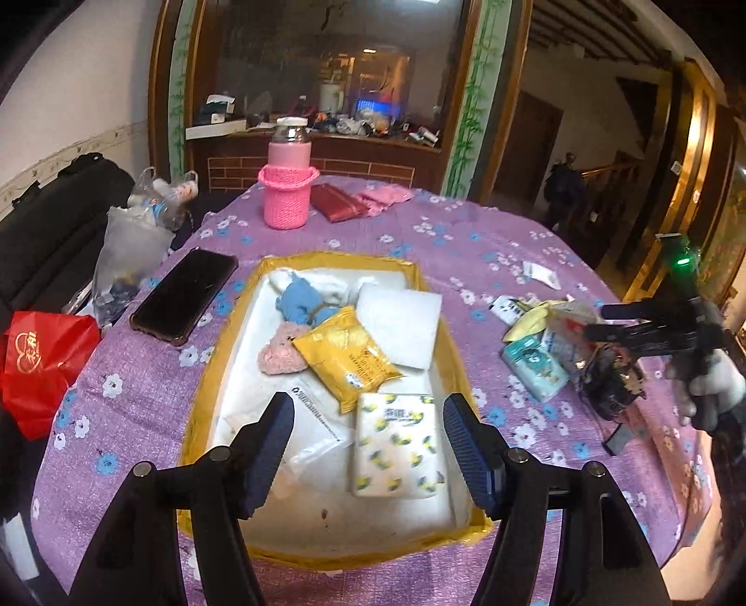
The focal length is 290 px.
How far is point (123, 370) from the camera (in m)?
0.197
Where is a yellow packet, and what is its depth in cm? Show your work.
Position in the image: (345, 354)
Endpoints: (318, 377), (372, 338)
Span in pixels = sqrt((372 - 318)^2 + (377 - 338)^2) = 67 px
Actual span ≈ 5.4 cm
Distance from the camera = focal length * actual span / span in pixels = 290 * 5.4 / 67 = 23.4 cm
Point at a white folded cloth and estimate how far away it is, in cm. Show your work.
Position in the image: (400, 326)
Endpoints: (357, 319), (436, 333)
Span in pixels = sqrt((436 - 357)^2 + (333 - 319)^2) = 80 px
Actual span ≈ 7.1 cm
Distance from the camera = focal length * actual span / span in pixels = 290 * 7.1 / 80 = 25.7 cm
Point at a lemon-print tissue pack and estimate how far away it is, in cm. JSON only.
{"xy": [397, 447], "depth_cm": 17.8}
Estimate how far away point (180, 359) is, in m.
0.229
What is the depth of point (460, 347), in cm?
29.7
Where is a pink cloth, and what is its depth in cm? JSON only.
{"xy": [383, 198], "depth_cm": 54.8}
